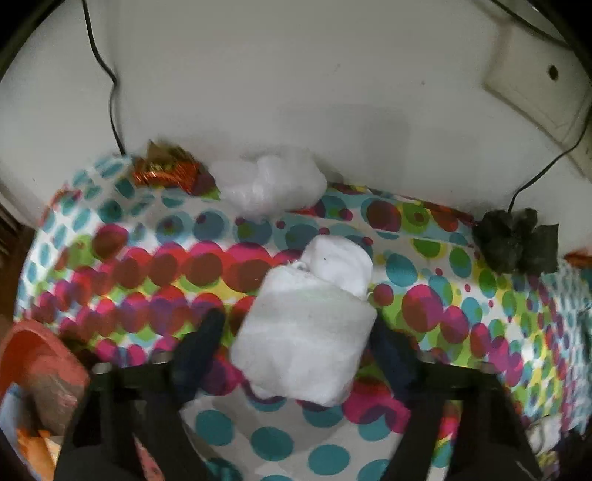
> When you look at this photo, can you tell me which of the two, the white wad at pixel (273,181) or the shiny red wrapper at pixel (166,170), is positioned farther away from the camera that took it?
The shiny red wrapper.
> I'm wondering how far the surface at (269,423) is from the white wad at pixel (273,181). Round it.
14 cm.
> Need the closer of the surface at (474,261) and the surface at (218,334) to the camera.
The surface at (218,334).
> What's the distance from my viewpoint to the surface at (398,162)? Round it.
14 cm.
> So how far is the surface at (218,334) from the surface at (474,261)? Round it.
19 cm.
> Estimate depth: the surface at (169,135). Round it.
16 cm.
